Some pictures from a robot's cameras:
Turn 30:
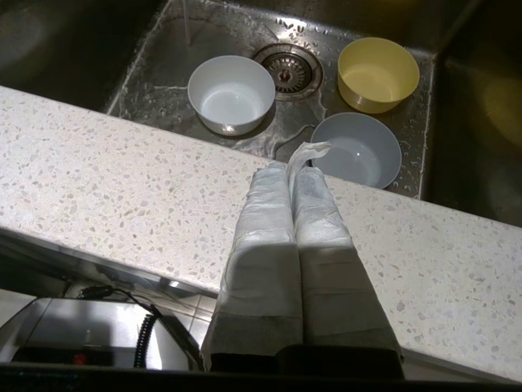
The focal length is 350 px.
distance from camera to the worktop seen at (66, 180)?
Close to 22.7 centimetres.
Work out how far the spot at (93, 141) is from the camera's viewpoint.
Maybe 24.1 centimetres.
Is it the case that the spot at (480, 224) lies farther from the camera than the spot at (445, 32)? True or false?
false
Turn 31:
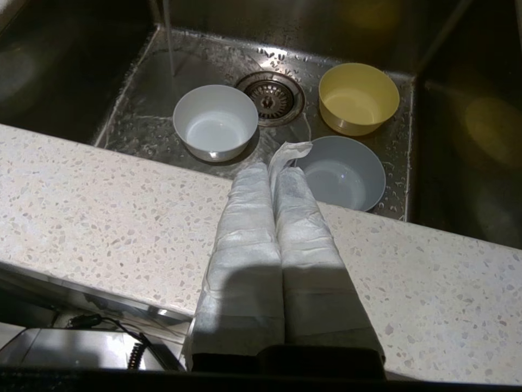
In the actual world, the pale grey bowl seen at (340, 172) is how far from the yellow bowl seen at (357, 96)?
Straight line: 14.3 centimetres.
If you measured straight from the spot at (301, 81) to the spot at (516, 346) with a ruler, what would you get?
Approximately 46.1 centimetres.
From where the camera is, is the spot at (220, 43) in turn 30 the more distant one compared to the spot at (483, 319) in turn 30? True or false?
true
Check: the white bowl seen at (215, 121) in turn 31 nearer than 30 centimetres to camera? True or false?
false
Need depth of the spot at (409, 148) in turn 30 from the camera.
It's about 48.7 centimetres away.
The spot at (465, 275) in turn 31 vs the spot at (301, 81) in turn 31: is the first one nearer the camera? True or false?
true
